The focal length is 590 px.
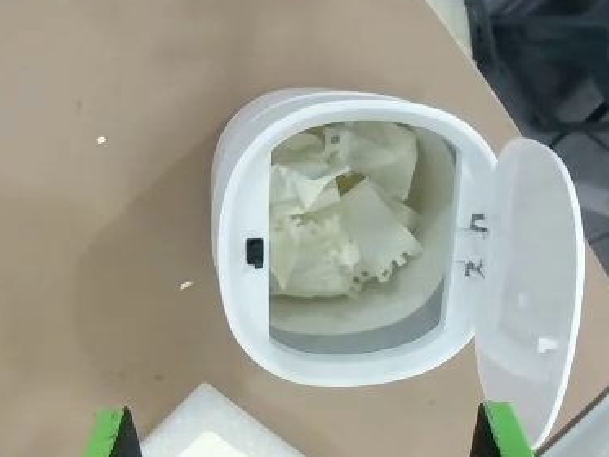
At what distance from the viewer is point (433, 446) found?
46.2 cm

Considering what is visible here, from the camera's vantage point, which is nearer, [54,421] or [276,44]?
[276,44]

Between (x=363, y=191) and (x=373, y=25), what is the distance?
4.49 inches

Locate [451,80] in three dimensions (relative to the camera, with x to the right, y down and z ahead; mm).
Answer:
(97, -100, 382)

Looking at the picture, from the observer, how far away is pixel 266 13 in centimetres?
34.9

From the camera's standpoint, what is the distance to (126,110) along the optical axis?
350mm

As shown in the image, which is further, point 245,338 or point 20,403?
point 20,403

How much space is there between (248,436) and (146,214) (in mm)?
154

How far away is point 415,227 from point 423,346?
0.298ft

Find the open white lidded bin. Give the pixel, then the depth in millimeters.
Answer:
[325,348], 294 millimeters

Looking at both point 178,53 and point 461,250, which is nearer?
point 461,250

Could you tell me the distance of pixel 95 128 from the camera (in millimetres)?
349

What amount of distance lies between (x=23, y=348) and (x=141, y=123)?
175 mm

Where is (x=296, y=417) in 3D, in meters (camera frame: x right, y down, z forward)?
(-0.007, 0.140, 0.429)

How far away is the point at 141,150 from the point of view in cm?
35.8

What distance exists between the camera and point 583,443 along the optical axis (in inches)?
59.04

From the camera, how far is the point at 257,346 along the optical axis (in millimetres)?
263

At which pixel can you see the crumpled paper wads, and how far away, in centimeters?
(335, 227), 33.6 centimeters

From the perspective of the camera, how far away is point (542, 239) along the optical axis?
0.186 m
